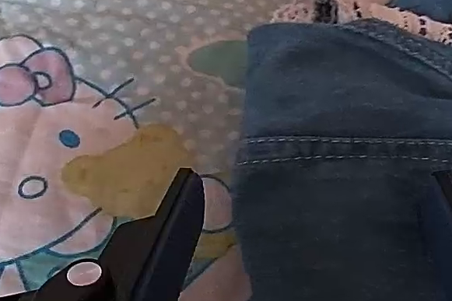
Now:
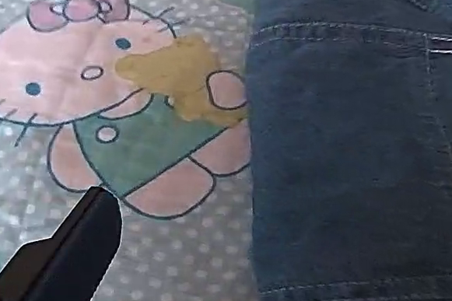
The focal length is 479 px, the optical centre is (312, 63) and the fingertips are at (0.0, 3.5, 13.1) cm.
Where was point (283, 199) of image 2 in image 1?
out of view
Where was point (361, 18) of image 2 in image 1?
[396, 129]
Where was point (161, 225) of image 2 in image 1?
out of view
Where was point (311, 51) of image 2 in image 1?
[333, 177]
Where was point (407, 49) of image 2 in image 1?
out of view
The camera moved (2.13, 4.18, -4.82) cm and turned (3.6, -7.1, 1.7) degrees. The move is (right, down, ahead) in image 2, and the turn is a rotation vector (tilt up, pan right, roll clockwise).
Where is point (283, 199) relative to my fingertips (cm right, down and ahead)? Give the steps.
In image 1: out of view, so can't triangulate
Depth ≈ 14.1 cm
Right of the camera = (x − centre x) × depth ÷ focal length = (283 − 312) × 14.1 ÷ 479 = -0.9 cm
Down from the camera = (y − centre y) × depth ÷ focal length = (199 − 63) × 14.1 ÷ 479 = 4.0 cm
Offset = (right, down, depth) − fingertips = (-0.9, 4.0, 14.1) − (0.0, 3.5, 13.1) = (-0.9, 0.5, 1.0) cm
Between the fingers? maybe
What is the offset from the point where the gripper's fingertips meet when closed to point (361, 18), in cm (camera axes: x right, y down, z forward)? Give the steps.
In image 1: (396, 129)
Lens distortion: small
Without the rotation = (396, 129) rotated by (-3.6, 7.1, -1.7) degrees = (463, 159)
Disparity in y = 159 − 18 = 141 px
Pixels from centre = 159 − 63 = 96 px
Depth = (focal length × move down − pixels from centre × move ahead) ÷ disparity = (479 × 4.18 − 96 × (-4.82)) ÷ 141 = (2002.22 − (-462.72)) ÷ 141 = 2464.94 ÷ 141 = 17.5 cm
Right of the camera = (x − centre x) × depth ÷ focal length = (361 − 312) × 17.5 ÷ 479 = 1.8 cm
Down from the camera = (y − centre y) × depth ÷ focal length = (18 − 63) × 17.5 ÷ 479 = -1.6 cm
Offset = (right, down, depth) − fingertips = (1.8, -1.6, 17.5) − (0.0, 3.5, 13.1) = (1.8, -5.1, 4.4) cm
Between the fingers? no
